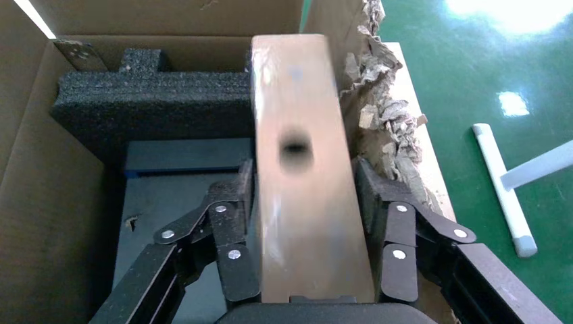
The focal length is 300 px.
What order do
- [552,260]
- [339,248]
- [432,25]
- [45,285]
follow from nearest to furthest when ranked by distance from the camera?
[339,248], [45,285], [552,260], [432,25]

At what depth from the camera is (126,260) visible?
0.346m

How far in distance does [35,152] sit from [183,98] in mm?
154

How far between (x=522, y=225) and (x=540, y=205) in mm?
168

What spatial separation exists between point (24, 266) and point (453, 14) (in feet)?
6.245

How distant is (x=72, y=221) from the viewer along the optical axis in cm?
34.2

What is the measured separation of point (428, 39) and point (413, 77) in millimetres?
272

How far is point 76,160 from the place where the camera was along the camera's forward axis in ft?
1.170

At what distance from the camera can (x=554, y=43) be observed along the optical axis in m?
1.546

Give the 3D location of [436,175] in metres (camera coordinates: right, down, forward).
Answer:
(0.541, 0.036, 1.070)

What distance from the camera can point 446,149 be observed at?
121.9cm

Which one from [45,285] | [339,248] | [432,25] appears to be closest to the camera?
[339,248]

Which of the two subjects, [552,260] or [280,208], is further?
[552,260]

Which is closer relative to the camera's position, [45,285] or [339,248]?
[339,248]

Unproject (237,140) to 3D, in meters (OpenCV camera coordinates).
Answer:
(-0.068, -0.034, 0.392)

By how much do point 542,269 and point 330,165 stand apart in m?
1.349

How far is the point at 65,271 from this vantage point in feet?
1.067

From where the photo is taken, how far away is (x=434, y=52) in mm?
1416

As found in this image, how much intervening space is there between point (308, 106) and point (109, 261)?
41.0 cm

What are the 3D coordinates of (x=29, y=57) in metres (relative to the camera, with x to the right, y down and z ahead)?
(-0.259, -0.108, 0.291)

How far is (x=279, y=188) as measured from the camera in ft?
0.458

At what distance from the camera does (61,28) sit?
0.322 m

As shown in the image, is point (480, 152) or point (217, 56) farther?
point (480, 152)
